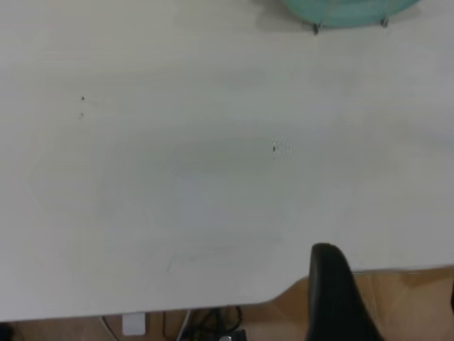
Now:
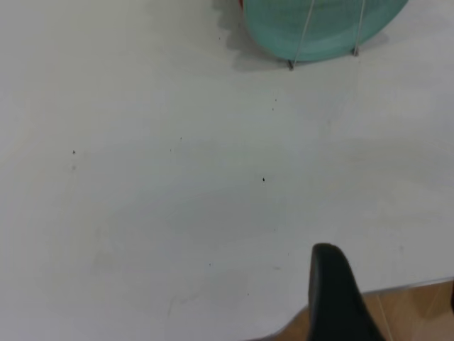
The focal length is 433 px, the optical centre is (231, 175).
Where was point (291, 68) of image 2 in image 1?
[315, 32]
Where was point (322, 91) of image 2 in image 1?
[344, 62]
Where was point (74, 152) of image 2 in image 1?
[83, 98]
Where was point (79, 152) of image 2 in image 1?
[88, 99]
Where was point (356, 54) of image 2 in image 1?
[385, 25]
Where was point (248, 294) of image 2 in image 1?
[246, 260]
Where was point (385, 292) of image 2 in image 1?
[379, 272]
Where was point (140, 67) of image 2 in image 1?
[158, 13]
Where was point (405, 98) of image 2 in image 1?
[428, 78]
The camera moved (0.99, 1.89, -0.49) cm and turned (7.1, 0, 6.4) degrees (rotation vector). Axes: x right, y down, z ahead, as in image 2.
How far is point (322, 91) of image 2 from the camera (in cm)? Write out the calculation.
Match in image 1: (344, 62)
Lens distortion: small
With the camera's turn undone = (344, 62) rotated by (-7.1, 0, -6.4) degrees = (331, 106)
Disparity in y = 106 - 91 = 15 px
Pixels from centre = 106 - 175 = -69 px
Depth = (focal length × move down - pixels from centre × move ahead) / disparity = (433 × 1.89 - (-69) × (-0.49)) / 15 = (818.37 - 33.81) / 15 = 784.56 / 15 = 52.3 cm
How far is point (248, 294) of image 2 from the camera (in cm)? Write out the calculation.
Match in image 1: (246, 260)
Lens distortion: small
With the camera's turn undone = (246, 260) rotated by (-7.1, 0, -6.4) degrees = (259, 315)
Disparity in y = 315 - 294 = 21 px
Pixels from centre = 315 - 175 = 140 px
Depth = (focal length × move down - pixels from centre × move ahead) / disparity = (433 × 1.89 - 140 × (-0.49)) / 21 = (818.37 - (-68.6)) / 21 = 886.97 / 21 = 42.2 cm
